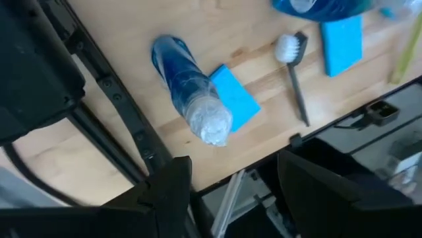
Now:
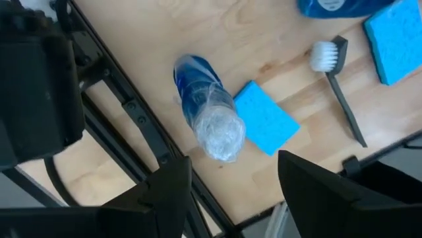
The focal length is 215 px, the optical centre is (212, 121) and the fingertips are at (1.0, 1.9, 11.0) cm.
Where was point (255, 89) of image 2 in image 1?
[226, 72]
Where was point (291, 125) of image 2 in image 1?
[254, 106]
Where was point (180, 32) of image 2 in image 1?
[160, 10]
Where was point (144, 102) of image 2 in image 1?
[119, 79]
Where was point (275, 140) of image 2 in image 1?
[240, 118]
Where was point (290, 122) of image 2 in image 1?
[253, 103]
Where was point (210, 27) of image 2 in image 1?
[189, 8]
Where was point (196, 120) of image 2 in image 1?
[188, 108]
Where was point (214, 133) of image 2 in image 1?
[207, 122]
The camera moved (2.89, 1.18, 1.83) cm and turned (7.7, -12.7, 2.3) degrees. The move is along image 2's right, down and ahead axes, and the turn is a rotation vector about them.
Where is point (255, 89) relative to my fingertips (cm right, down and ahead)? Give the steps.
In image 1: (226, 72)
Lens distortion: small
Corrected for the turn = (226, 72) rotated by (-7.7, 12.7, -2.3) degrees = (273, 99)
Disparity in x = 273 - 255 = 18 px
Pixels from centre = 273 - 212 = 61 px
Depth = (focal length * move right - pixels from centre * move ahead) / disparity = (215 * 2.89 - 61 * 1.83) / 18 = (621.35 - 111.63) / 18 = 509.72 / 18 = 28.3 cm
Right of the camera = (x - centre x) * depth / focal length = (255 - 212) * 28.3 / 215 = 5.7 cm
Down from the camera = (y - centre y) * depth / focal length = (89 - 121) * 28.3 / 215 = -4.2 cm
Offset = (right, down, depth) - fingertips = (5.7, -4.2, 28.3) - (1.0, 1.9, 11.0) = (4.7, -6.1, 17.3) cm
Would closing now pinch that exact spot? no
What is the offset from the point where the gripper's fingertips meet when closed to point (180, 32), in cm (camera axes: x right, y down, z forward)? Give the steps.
In image 1: (160, 10)
Lens distortion: small
Corrected for the turn = (160, 10) rotated by (-7.7, 12.7, -2.3) degrees = (207, 48)
Disparity in x = 207 - 180 = 27 px
Pixels from centre = 207 - 212 = -5 px
Depth = (focal length * move right - pixels from centre * move ahead) / disparity = (215 * 2.89 - (-5) * 1.83) / 27 = (621.35 - (-9.15)) / 27 = 630.5 / 27 = 23.4 cm
Right of the camera ≈ -3.5 cm
Down from the camera ≈ -9.8 cm
Offset = (right, down, depth) - fingertips = (-3.5, -9.8, 23.4) - (1.0, 1.9, 11.0) = (-4.5, -11.7, 12.4) cm
Would closing now pinch that exact spot? no
